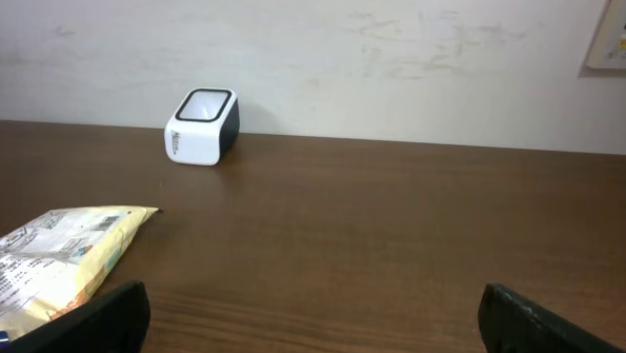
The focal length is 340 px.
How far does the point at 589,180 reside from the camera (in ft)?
1.65

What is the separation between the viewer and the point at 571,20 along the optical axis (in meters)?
0.49

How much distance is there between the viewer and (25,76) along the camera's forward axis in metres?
0.66

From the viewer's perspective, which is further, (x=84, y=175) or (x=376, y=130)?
(x=376, y=130)

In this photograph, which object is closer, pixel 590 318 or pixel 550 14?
pixel 590 318

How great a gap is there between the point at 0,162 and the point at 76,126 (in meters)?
0.16

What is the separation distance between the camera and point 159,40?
0.59 meters

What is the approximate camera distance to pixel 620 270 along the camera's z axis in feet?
1.13

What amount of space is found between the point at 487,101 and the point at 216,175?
0.46 metres

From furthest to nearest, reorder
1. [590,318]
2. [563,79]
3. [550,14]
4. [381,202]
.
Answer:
[563,79], [550,14], [381,202], [590,318]

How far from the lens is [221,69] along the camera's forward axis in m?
0.60

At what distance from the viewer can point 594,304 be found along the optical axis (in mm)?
308

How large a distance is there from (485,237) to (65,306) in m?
0.41

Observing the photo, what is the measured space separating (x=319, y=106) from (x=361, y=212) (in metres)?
0.25

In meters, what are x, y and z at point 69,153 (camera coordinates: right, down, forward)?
(-0.411, -0.039, 0.572)

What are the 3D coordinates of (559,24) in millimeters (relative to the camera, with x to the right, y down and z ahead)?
(364, -224, 498)

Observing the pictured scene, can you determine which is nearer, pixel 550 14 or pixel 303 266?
pixel 303 266

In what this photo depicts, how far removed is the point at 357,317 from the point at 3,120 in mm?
834

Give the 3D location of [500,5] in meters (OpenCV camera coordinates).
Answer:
(0.276, -0.252, 0.497)

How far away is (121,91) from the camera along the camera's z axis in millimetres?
649

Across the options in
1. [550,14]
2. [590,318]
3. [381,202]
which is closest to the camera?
[590,318]

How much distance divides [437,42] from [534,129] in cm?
22.9

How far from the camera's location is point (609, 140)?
0.57 m
